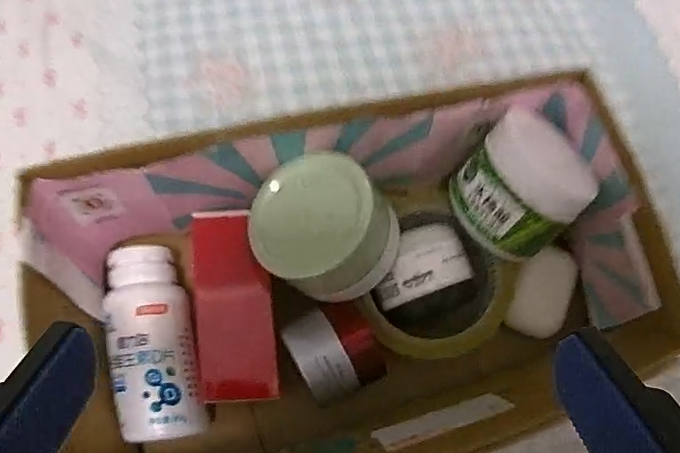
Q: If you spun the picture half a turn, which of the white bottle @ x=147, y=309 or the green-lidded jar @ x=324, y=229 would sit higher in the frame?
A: The white bottle.
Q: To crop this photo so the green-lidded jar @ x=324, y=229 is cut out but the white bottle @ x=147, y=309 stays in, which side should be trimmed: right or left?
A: Right.
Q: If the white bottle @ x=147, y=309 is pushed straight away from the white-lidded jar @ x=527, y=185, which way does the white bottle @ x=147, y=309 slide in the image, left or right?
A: Left.
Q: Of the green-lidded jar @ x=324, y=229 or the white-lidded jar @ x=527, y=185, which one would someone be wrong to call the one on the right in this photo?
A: The green-lidded jar.
